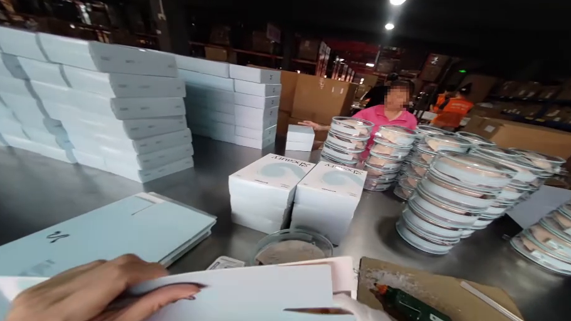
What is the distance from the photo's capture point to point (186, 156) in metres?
0.836

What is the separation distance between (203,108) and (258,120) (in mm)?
286

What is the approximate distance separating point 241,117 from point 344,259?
0.981 meters

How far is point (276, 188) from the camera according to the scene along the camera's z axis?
16.33 inches

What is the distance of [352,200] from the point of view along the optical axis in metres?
0.387

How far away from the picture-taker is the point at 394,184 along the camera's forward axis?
0.726m

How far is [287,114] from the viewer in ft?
7.816

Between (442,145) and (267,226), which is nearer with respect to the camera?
(267,226)

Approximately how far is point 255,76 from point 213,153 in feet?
2.183

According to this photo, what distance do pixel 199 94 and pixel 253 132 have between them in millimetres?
312

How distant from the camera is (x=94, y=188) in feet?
2.795

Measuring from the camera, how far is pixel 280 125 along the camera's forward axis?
2.399 metres

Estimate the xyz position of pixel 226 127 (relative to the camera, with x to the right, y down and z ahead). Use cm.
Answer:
(-28.4, -22.1, 111.4)

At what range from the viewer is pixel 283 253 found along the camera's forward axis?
40.0 cm

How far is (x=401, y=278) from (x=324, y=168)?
0.370 meters

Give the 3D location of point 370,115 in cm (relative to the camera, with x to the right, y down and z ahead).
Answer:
(57.9, -40.9, 128.1)

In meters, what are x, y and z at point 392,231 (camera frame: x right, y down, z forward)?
(0.324, 0.287, 0.542)

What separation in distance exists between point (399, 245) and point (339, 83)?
183.3 cm

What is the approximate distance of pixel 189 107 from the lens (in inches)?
44.26
